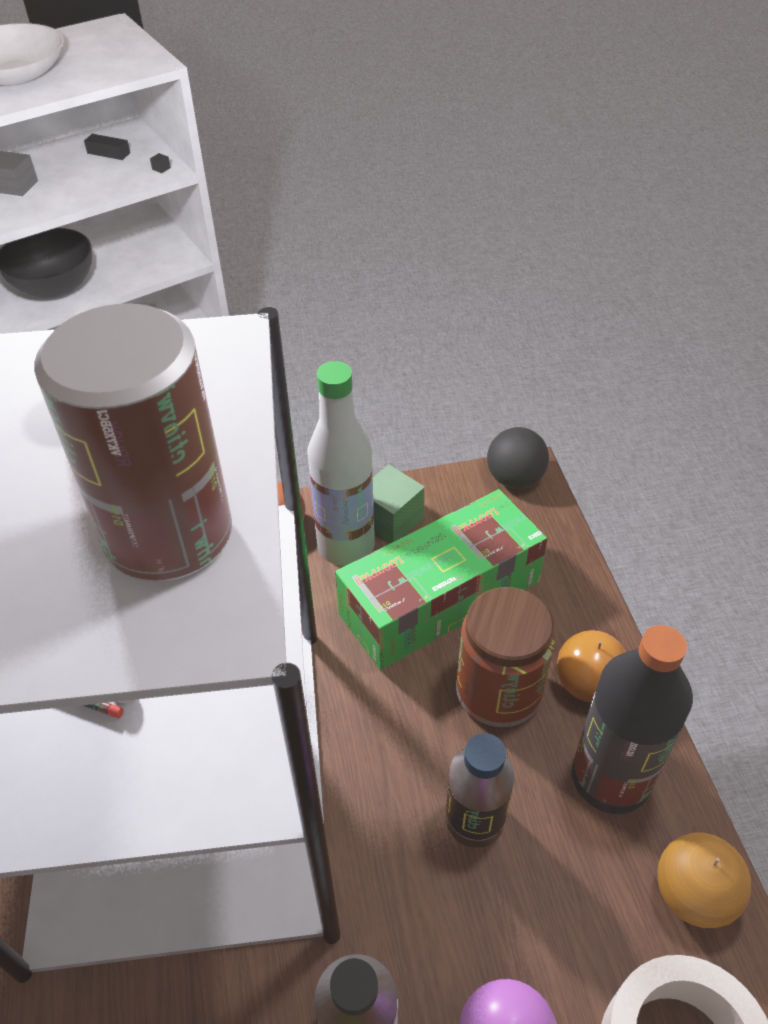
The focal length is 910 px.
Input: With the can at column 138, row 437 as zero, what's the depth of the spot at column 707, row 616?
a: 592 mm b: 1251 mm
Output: b
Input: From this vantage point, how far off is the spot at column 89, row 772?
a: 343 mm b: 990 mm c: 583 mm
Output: c
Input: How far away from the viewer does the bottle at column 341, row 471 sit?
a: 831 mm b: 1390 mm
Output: a
